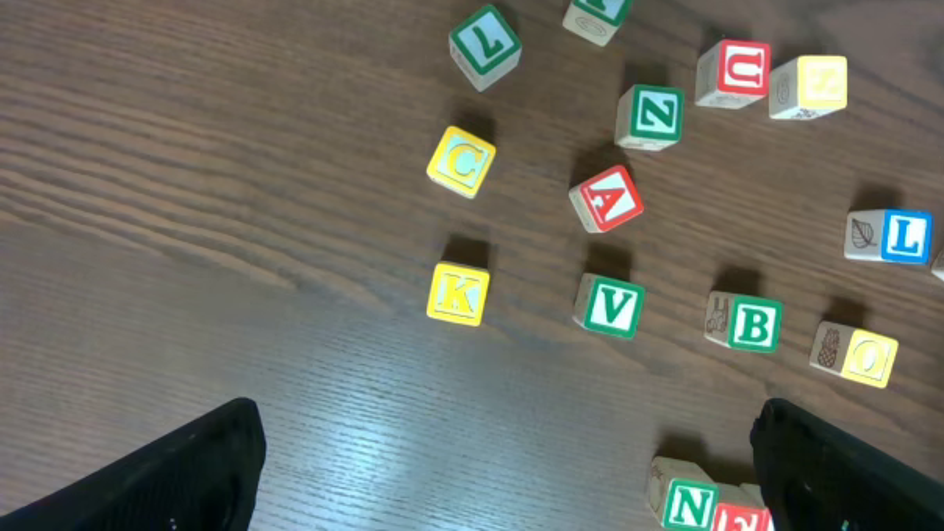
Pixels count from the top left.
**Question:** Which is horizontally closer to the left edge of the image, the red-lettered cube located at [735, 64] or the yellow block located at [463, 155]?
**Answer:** the yellow block

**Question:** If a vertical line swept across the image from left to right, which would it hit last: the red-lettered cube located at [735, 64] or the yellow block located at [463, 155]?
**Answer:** the red-lettered cube

